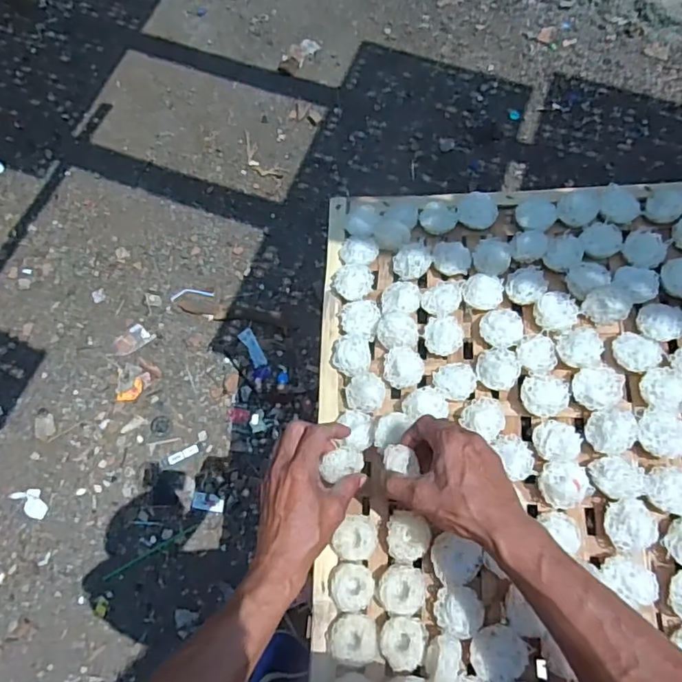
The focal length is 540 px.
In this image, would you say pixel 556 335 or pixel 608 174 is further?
pixel 608 174

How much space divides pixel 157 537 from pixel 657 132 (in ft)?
5.52

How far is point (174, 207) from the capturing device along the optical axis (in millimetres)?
1550

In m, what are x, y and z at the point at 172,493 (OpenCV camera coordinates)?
(-0.399, 0.361, 1.293)

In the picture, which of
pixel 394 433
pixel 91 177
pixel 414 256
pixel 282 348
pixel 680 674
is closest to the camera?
pixel 680 674

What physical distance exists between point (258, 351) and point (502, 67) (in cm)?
110.6

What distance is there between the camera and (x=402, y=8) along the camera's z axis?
168.1cm

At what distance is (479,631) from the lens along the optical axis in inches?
19.90

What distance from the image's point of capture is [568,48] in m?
1.60

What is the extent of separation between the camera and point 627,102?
1.54 meters

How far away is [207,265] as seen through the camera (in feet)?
4.89

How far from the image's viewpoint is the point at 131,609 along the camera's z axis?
4.001 ft

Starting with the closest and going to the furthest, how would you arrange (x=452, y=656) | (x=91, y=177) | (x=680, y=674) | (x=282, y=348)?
(x=680, y=674) → (x=452, y=656) → (x=282, y=348) → (x=91, y=177)

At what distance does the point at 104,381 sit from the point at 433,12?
57.03 inches

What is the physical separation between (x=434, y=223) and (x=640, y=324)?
10.09 inches

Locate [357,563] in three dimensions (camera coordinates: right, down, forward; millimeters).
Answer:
(17, 224, 549)

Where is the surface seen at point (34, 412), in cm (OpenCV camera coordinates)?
(-77.1, 18.0, 136.8)

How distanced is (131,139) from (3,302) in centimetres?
58.7

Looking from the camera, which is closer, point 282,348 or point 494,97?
point 282,348

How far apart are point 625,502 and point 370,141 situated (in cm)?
130.2

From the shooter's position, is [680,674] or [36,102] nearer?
[680,674]

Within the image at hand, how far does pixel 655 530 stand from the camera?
1.655 feet

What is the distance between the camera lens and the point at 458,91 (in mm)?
1610
